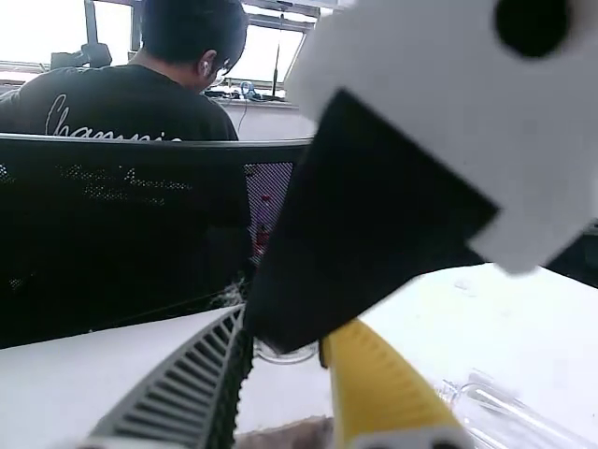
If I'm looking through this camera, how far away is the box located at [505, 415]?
13.7 in
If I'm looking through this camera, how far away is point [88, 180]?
19.0 in
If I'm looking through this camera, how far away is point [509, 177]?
2.4 in
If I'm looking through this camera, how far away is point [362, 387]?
3.8 in
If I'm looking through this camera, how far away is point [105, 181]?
19.4 in
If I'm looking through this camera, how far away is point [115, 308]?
22.7 in
